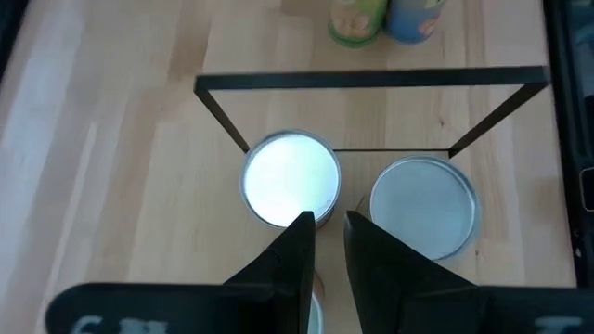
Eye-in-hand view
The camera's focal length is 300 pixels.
Input: What forward advance puts the fingertips level with the silvery-topped can at 413,14 in inches? Answer in JSON.
Output: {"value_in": 10.7}
Input: Is the silvery-topped can at 413,14 to your left, gripper-wise? Answer in JSON.
Output: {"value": false}
Input: how far up or down should you move the gripper, in its own frame, to line up on the silvery-topped can at 413,14 in inches? Answer in JSON. Count up as positive.
Output: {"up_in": 4.1}
